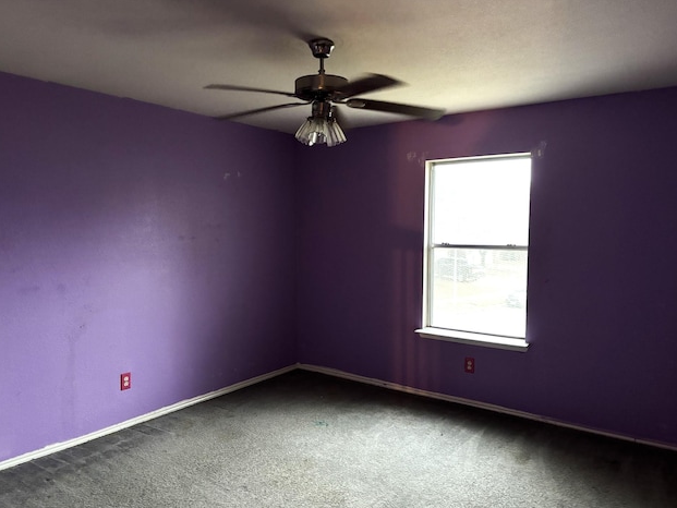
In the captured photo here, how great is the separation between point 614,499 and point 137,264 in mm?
3208

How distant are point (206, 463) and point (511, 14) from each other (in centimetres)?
278

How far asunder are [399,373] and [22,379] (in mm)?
2740

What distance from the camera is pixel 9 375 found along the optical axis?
2.85 meters

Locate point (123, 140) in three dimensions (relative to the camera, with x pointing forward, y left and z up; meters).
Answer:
(3.37, 1.45, 0.77)

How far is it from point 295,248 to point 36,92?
8.28 feet

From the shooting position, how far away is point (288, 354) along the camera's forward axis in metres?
4.80

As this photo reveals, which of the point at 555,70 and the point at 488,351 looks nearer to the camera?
the point at 555,70

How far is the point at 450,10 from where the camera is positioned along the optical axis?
1.96m

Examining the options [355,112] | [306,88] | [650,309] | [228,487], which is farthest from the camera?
[355,112]

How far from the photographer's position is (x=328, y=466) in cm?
290

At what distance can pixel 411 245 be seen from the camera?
13.6ft

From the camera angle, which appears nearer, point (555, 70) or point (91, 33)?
point (91, 33)

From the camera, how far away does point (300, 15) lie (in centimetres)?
202

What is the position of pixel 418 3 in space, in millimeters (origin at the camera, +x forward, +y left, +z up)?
(1897, -303, 951)

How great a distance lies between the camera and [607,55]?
2471 millimetres

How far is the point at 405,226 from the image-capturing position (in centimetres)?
416

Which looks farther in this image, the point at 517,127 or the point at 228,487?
the point at 517,127

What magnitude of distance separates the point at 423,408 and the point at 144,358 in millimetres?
2105

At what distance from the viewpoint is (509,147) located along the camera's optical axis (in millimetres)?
3632

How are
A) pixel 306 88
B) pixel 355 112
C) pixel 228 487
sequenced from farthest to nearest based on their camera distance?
1. pixel 355 112
2. pixel 228 487
3. pixel 306 88

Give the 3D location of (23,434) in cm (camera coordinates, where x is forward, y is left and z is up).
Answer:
(291, 185, -106)

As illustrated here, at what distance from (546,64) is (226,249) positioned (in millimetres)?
2709
